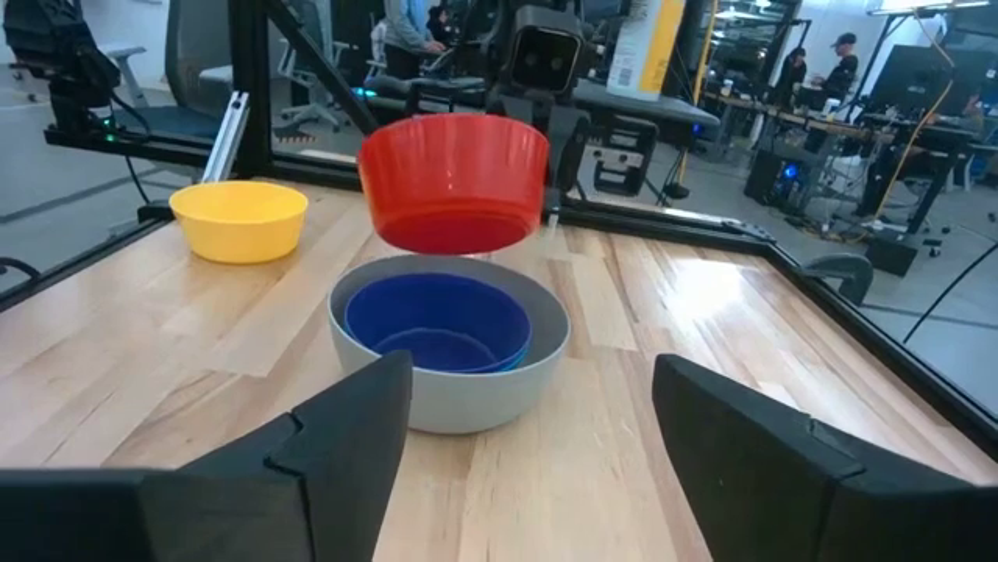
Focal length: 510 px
<question>Quick one: is the blue bowl at <437, 325> leftward of the tool tip? Answer in JSON.</question>
<answer>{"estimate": true}</answer>
<question>For alignment with the grey bowl at <452, 389>, would you move the gripper left or right? Answer in JSON.</question>
<answer>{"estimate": "left"}</answer>
<question>Compute the depth of the grey bowl at <452, 389> in camera coordinates. Measure in inches. Answer in JSON.</question>
<answer>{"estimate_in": 11}</answer>
<question>Homework: in the wrist camera image, how far above or below the gripper axis is the grey bowl at <452, 389> (inches)? Answer in JSON. Use signs: + is up.</question>
<answer>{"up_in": -4}</answer>
